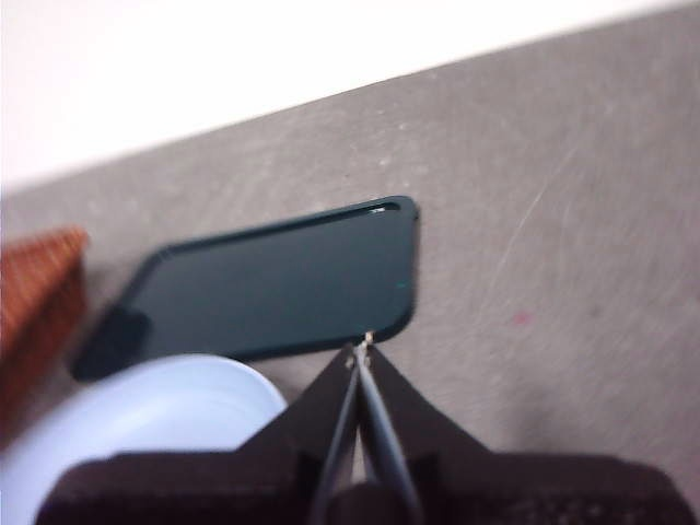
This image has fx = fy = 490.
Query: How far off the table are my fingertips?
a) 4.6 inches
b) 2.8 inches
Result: a
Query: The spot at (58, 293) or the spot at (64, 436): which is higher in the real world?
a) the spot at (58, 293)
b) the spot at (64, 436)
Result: a
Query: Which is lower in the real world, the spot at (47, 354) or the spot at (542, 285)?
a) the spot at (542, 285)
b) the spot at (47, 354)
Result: a
